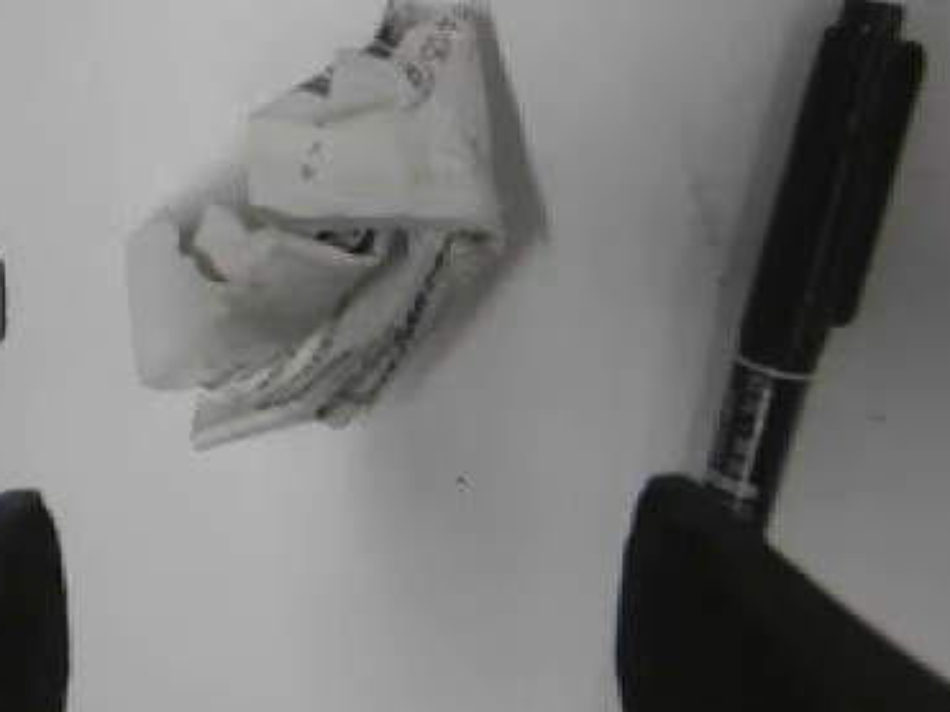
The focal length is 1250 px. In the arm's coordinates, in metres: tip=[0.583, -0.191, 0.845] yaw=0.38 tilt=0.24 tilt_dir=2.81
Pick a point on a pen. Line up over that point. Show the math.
Pen: at (869, 72)
Spot straight below the gripper: (423, 367)
Error right in the picture ≈ 0.057 m
Error up in the picture ≈ 0.045 m
Picture right, in the arm's axes = (cos(yaw), sin(yaw)) = (cos(0.38), sin(0.38)) = (0.929, 0.371)
Picture up, in the arm's axes = (-sin(yaw), cos(yaw)) = (-0.371, 0.929)
Move = error right × picture right + error up × picture up = 0.057 × (0.929, 0.371) + 0.045 × (-0.371, 0.929) = (0.036, 0.063) m
Target = tip + move = (0.583, -0.191) + (0.036, 0.063) = (0.619, -0.128) m
Distance to move = √(0.036² + 0.063²) = 0.073 m
Lined up before the move (within 0.02 m)? 0.073 ≥ 0.02, so no
